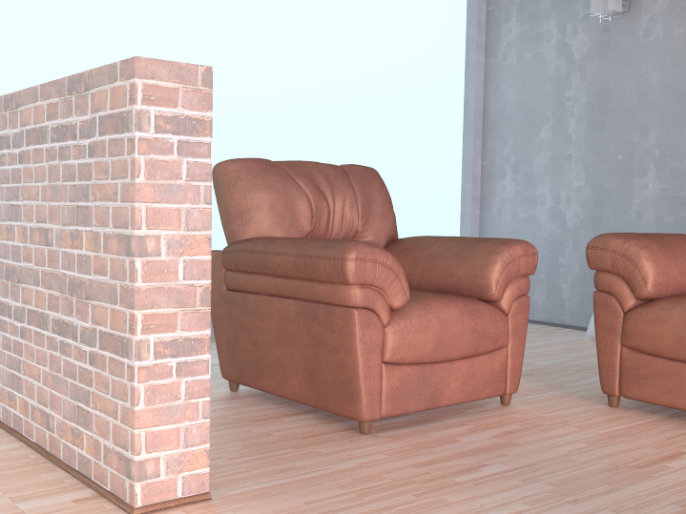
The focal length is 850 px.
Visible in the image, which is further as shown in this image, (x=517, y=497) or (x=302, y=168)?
(x=302, y=168)

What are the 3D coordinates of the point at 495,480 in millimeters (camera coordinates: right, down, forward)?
(413, 604, 2284)

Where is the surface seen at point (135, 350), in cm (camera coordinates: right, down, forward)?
(-48, 22, 193)

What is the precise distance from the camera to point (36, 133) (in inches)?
94.3

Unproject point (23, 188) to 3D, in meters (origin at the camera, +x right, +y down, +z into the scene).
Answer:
(-0.95, -0.20, 2.50)

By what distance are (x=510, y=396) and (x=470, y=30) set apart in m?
3.41

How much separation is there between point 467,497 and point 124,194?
1133 millimetres

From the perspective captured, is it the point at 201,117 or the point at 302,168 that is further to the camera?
the point at 302,168

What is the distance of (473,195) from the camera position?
5.90m

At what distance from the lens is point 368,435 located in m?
2.71

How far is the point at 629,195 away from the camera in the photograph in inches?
198

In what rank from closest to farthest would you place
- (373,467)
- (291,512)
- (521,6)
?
1. (291,512)
2. (373,467)
3. (521,6)

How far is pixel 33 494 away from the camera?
6.84ft

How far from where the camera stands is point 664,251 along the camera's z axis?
3.14 m

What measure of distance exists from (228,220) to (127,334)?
128 cm

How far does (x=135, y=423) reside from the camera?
6.38 ft

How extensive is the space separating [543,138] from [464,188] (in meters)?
0.68

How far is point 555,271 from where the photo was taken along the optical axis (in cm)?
545

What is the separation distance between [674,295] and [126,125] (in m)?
2.13

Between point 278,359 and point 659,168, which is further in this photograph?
point 659,168

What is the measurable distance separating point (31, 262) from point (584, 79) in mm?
3856

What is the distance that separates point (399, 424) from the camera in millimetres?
2854

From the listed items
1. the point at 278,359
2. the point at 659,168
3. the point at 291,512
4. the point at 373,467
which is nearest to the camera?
the point at 291,512
